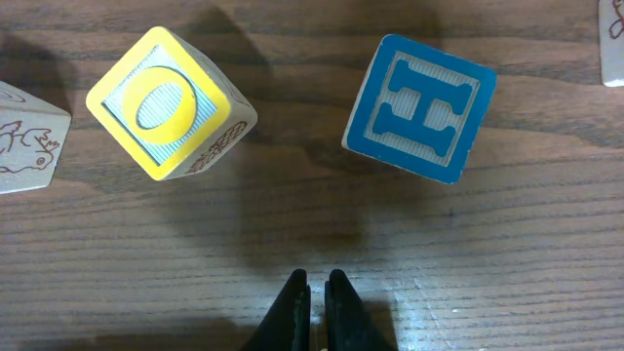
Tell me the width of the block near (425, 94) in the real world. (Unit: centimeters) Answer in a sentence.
I'd put it at 3cm.

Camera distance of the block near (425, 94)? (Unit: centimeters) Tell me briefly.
About 8cm.

